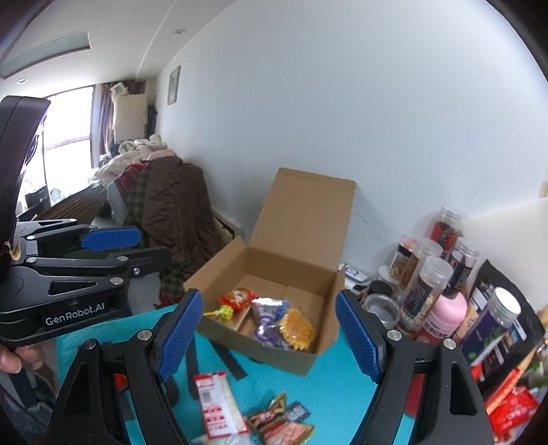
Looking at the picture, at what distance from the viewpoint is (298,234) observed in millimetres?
512

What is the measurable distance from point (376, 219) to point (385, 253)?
9.5 centimetres

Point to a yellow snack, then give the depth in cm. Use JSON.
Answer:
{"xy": [296, 329], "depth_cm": 35.2}

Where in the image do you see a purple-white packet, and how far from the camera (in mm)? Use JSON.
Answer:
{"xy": [267, 308], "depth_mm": 403}

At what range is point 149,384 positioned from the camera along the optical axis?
0.153ft

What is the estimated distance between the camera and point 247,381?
0.977ft

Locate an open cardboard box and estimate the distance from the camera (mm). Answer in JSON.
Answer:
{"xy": [260, 353], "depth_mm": 312}

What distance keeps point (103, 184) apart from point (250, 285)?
1.665 meters

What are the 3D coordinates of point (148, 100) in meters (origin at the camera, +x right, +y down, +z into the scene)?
(-1.665, -1.824, 2.094)

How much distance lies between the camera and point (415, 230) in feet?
1.380

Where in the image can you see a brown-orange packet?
(281,423)

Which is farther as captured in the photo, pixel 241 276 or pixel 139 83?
pixel 139 83

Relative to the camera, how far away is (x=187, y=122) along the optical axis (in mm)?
1315

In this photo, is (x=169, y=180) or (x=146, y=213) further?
(x=169, y=180)

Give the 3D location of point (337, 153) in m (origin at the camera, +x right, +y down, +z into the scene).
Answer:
(0.189, -0.226, 0.540)

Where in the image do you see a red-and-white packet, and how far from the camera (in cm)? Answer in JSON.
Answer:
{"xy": [219, 404], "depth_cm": 23.1}

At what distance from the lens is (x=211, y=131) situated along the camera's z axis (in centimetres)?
106.2

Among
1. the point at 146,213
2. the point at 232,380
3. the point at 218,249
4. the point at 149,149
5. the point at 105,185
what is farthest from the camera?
the point at 149,149

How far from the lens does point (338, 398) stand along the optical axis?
0.897ft

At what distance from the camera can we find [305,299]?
1.625 feet

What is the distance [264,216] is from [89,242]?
0.448 m

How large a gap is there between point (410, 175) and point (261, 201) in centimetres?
58.5

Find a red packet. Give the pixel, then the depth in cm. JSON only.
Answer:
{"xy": [238, 298], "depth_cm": 38.7}
